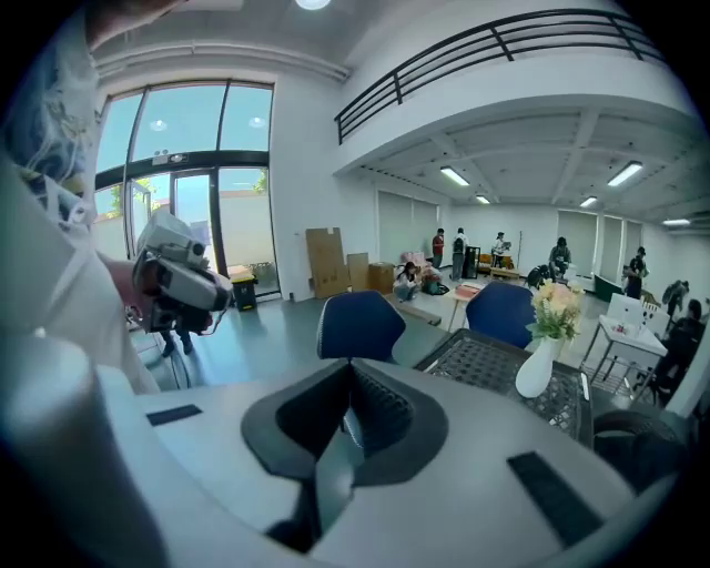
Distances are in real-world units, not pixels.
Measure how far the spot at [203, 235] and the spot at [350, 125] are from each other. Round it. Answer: 3.3 m
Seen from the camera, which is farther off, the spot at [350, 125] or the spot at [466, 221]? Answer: The spot at [466, 221]
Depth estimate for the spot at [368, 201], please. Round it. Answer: 3.7 m
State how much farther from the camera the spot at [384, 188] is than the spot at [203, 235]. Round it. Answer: 1.7 m
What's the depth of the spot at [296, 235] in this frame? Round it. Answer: 2.9 m
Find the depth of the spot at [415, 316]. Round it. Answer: 2.5 m
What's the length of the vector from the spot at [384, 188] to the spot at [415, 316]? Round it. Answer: 3.2 m
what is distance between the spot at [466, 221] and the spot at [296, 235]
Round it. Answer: 6.1 m
